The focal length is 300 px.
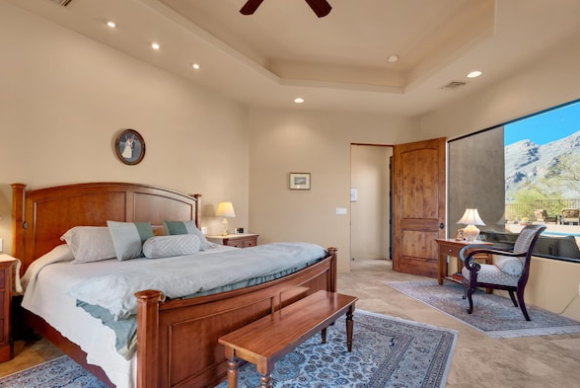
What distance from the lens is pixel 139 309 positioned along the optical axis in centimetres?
136

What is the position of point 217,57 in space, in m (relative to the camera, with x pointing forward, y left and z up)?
(3.72, 0.89, 1.67)

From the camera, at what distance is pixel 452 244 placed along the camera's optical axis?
14.4 ft

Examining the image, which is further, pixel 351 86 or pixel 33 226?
pixel 351 86

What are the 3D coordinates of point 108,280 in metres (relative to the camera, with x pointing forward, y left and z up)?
(1.57, 0.97, -0.46)

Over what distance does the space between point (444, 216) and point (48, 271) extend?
5.40m

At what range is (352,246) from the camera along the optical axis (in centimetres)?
711

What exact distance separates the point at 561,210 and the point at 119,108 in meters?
5.41

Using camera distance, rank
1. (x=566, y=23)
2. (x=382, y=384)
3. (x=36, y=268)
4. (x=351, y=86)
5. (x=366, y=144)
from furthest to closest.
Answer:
(x=366, y=144)
(x=351, y=86)
(x=566, y=23)
(x=36, y=268)
(x=382, y=384)

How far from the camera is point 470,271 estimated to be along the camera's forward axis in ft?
11.5

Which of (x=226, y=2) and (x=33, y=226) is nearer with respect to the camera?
(x=33, y=226)

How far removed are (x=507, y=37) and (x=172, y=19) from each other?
348 centimetres

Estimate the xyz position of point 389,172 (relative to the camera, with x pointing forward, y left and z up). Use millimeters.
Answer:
(7268, -2349, 509)

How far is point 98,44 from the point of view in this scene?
3.36m

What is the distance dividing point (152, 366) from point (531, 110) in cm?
483

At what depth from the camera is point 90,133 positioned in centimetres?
325

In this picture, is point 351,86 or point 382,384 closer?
point 382,384

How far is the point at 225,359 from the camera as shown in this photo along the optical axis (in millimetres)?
1829

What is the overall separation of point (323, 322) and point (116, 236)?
2.05 metres

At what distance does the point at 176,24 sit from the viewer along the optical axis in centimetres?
305

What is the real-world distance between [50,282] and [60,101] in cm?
190

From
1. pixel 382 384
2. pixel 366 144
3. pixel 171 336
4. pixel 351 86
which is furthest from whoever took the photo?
pixel 366 144

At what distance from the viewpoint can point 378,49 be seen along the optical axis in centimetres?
437
